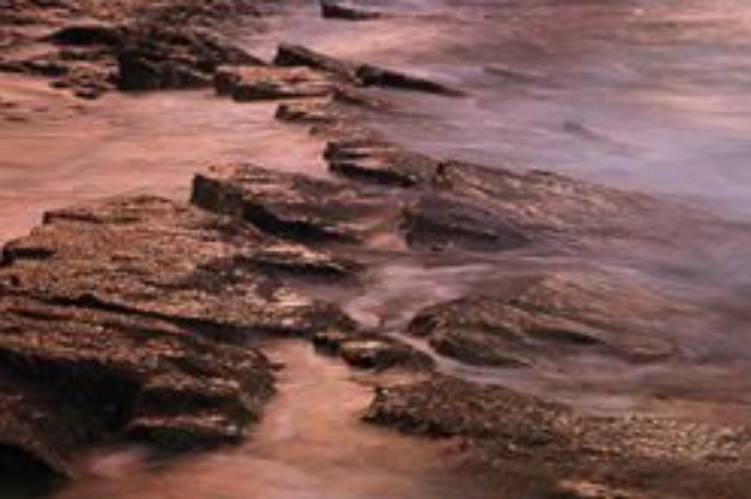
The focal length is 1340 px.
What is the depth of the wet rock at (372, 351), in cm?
421.1
